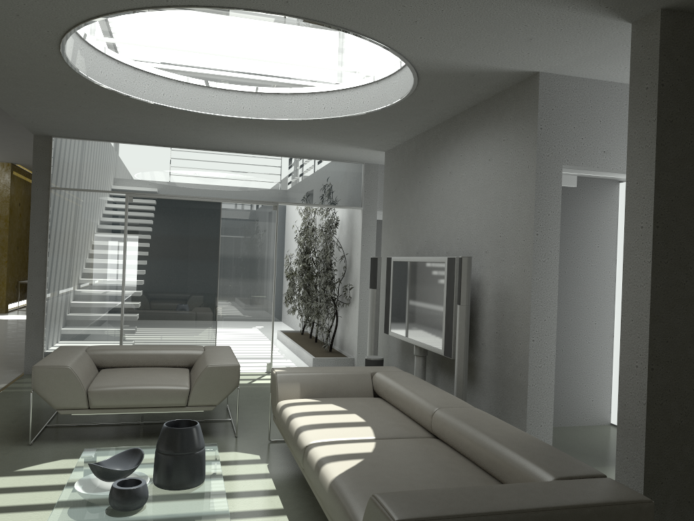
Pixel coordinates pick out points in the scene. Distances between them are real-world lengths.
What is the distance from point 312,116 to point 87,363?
2.86 meters

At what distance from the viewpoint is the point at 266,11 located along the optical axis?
317 cm

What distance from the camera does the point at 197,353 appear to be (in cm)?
531

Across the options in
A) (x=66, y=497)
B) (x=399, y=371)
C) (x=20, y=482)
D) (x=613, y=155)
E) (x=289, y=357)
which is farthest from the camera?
(x=289, y=357)

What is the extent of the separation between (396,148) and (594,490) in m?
4.86

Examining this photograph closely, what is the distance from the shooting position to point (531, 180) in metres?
4.00

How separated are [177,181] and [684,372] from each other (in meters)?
5.80

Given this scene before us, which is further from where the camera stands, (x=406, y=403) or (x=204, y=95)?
(x=204, y=95)

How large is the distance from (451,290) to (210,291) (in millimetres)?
3613

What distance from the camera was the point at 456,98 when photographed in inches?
183

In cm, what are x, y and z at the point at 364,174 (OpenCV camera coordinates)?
(22, -111, 780)

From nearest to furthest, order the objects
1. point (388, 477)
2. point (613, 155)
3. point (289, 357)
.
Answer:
point (388, 477), point (613, 155), point (289, 357)

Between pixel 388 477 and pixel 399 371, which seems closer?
pixel 388 477

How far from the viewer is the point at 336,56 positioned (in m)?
4.62

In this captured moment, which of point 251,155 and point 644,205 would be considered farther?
point 251,155

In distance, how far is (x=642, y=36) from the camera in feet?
10.1

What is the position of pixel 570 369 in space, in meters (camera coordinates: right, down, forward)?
(1.58, 0.77, 4.24)

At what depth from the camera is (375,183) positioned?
7.85 metres

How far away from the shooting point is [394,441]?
3.29 m

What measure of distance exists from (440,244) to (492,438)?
8.93 feet

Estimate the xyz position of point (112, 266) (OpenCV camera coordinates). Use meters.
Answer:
(-2.74, 0.08, 7.01)

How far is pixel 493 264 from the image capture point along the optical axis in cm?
445

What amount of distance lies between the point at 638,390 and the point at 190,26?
11.7 feet
